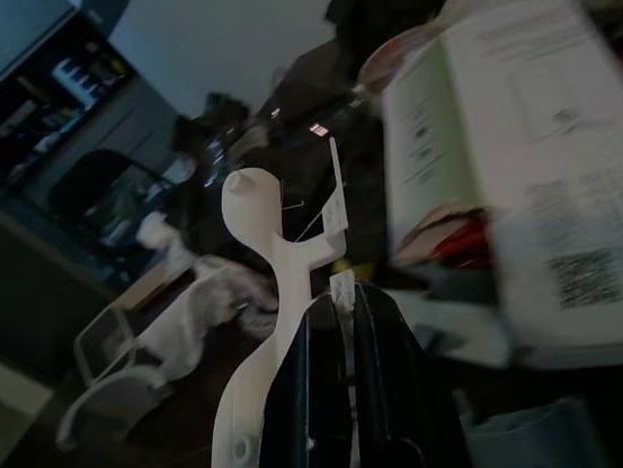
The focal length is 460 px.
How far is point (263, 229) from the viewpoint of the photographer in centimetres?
15.1

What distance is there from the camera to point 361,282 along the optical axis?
109 millimetres

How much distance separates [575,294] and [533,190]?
0.041 metres

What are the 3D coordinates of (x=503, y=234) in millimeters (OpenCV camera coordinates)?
(60, 0, 145)

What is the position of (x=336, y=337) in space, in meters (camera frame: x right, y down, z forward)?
(0.005, 0.019, 0.086)

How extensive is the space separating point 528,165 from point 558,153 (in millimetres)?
10

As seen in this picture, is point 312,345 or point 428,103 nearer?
point 312,345

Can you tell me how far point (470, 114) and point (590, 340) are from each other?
11.3 centimetres

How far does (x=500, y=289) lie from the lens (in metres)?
0.136

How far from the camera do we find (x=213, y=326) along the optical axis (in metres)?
0.345

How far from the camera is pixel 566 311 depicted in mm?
123

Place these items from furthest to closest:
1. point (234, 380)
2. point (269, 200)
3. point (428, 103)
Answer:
point (428, 103) → point (269, 200) → point (234, 380)

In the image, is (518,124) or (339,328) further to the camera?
(518,124)

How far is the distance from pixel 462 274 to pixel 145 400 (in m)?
0.264

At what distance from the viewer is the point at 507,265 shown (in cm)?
13.7

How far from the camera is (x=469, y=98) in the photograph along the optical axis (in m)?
0.207

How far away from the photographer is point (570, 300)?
0.124m

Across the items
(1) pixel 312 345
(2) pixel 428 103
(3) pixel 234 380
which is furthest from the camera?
(2) pixel 428 103

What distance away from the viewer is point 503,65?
0.701 ft

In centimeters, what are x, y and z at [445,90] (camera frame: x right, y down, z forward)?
(6.6, -7.0, 22.5)

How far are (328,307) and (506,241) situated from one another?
0.074 meters

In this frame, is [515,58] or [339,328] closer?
[339,328]

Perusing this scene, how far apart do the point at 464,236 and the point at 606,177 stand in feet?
0.152
